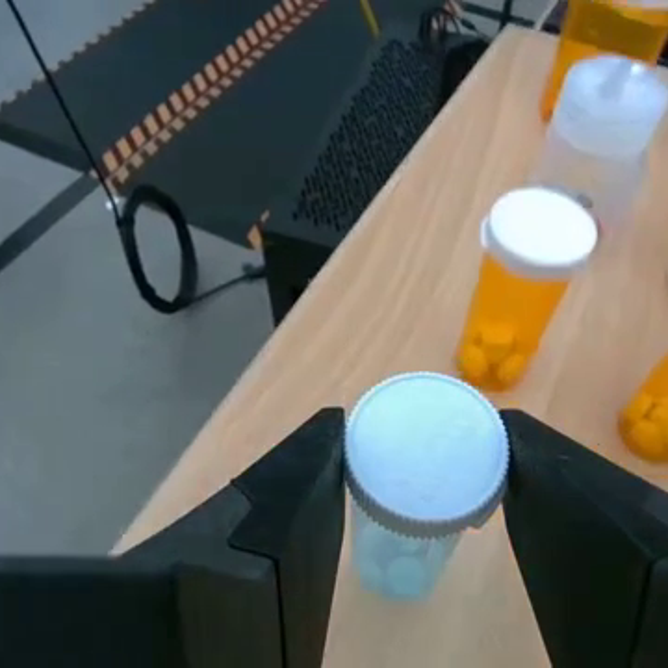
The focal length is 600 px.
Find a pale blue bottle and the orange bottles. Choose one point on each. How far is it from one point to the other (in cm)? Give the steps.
Pale blue bottle: at (422, 487), depth ≈ 8.8 cm
Orange bottles: at (516, 288), depth ≈ 15.2 cm
Offset in the image plane ≈ 4.6 cm
Depth offset = 15.2 - 8.8 = 6.4 cm
Total distance = √(offset in the image plane² + depth offset²) = √(4.6² + 6.4²) = 7.9 cm
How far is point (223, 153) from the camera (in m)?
1.734
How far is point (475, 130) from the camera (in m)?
0.261
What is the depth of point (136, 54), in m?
2.007
